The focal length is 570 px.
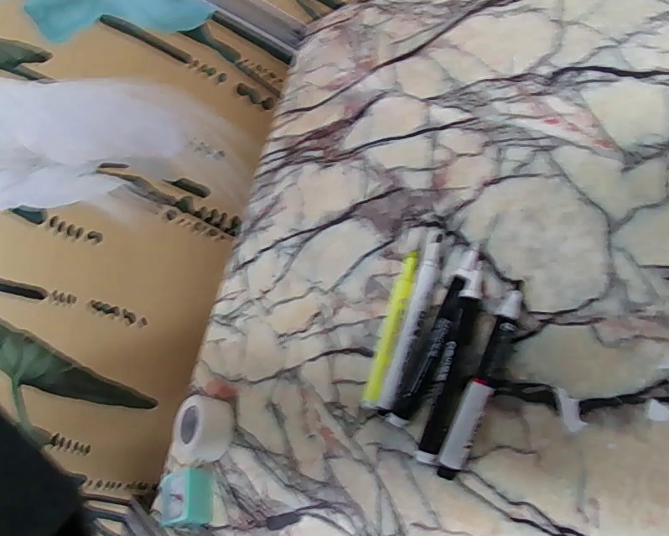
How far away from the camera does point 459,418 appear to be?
33.7 centimetres

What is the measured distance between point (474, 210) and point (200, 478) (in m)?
0.383

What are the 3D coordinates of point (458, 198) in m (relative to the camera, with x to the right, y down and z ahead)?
(0.096, -0.053, 0.425)

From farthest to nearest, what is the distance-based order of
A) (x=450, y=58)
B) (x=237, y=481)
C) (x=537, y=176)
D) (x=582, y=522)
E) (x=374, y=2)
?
(x=374, y=2), (x=237, y=481), (x=450, y=58), (x=537, y=176), (x=582, y=522)

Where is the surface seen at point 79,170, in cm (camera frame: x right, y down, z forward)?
(-32.1, -12.6, 66.0)

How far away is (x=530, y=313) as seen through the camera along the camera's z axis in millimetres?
341

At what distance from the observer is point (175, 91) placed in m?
0.733

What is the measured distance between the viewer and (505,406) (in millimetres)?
331

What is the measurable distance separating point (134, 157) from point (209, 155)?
10.8 centimetres

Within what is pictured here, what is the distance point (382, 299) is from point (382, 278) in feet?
0.066

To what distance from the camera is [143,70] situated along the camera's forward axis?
70.6 centimetres

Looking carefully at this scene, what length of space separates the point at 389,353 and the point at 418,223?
0.110 metres

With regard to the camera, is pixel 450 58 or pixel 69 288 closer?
pixel 450 58

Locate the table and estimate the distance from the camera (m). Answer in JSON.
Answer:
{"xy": [607, 93], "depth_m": 0.337}

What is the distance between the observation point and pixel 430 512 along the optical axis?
34.2 centimetres

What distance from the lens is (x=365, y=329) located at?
1.510 ft

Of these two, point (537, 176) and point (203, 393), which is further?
point (203, 393)

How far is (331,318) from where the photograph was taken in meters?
0.499
